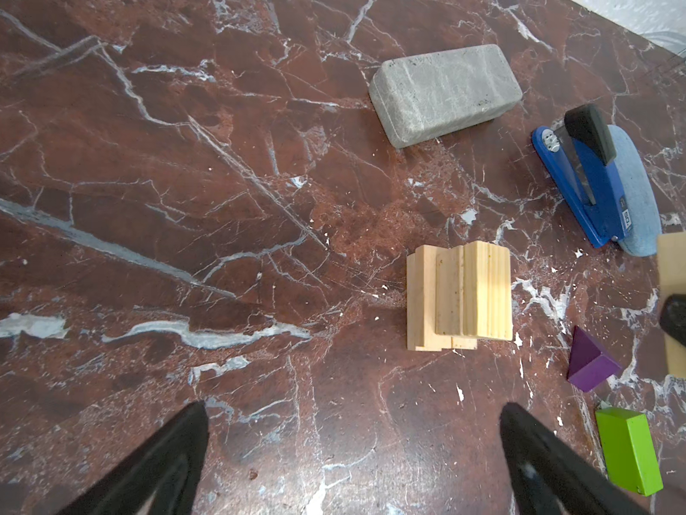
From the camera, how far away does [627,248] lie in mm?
327

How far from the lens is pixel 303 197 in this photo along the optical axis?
0.790ft

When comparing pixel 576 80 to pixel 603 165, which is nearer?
pixel 603 165

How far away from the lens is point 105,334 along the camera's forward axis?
0.185 metres

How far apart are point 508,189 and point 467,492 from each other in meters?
0.277

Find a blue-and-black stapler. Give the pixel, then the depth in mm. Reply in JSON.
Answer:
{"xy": [588, 178], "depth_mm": 312}

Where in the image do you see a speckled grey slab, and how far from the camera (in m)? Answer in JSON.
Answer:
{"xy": [443, 93], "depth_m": 0.265}

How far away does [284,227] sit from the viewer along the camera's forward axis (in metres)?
0.231

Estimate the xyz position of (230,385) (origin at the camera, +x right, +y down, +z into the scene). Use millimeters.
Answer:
(-75, 80, 199)

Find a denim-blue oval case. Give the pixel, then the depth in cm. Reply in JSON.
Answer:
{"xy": [642, 178], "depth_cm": 33.4}

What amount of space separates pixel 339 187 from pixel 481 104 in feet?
0.540

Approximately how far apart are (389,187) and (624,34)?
1.875 feet

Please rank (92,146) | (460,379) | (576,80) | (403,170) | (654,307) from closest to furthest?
(92,146)
(460,379)
(403,170)
(654,307)
(576,80)

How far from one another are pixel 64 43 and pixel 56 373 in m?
0.209

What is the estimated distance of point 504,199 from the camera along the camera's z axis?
0.309 meters

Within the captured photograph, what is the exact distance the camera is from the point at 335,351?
0.223 m

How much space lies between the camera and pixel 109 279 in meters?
0.192

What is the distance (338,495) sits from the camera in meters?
0.203

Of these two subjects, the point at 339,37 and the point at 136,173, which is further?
the point at 339,37

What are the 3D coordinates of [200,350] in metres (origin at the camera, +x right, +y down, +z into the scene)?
(-0.095, 0.058, 0.198)
